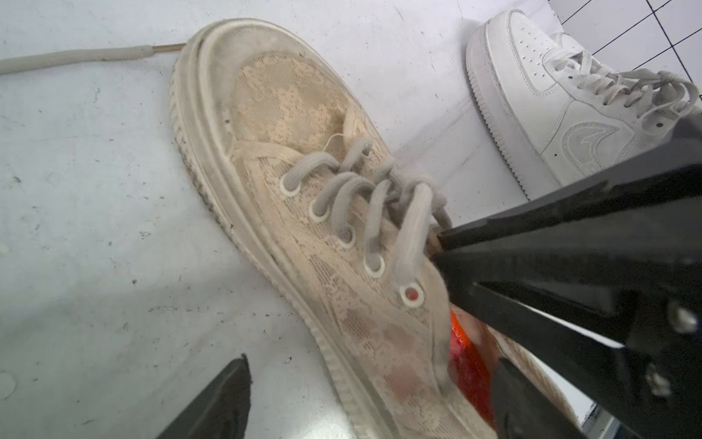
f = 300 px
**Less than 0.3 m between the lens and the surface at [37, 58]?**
yes

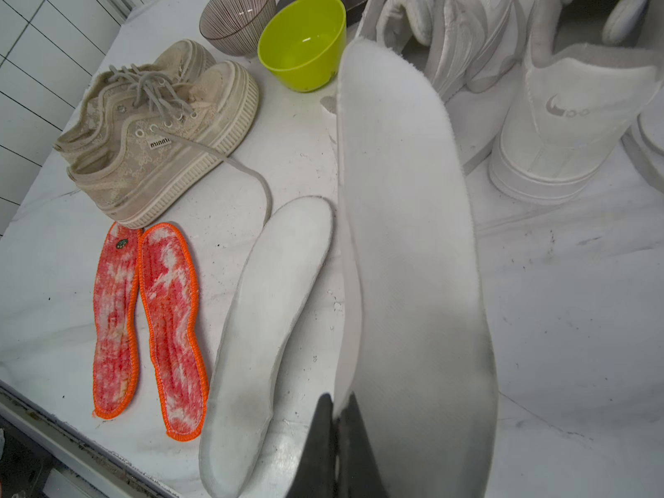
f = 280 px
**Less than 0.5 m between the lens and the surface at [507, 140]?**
yes

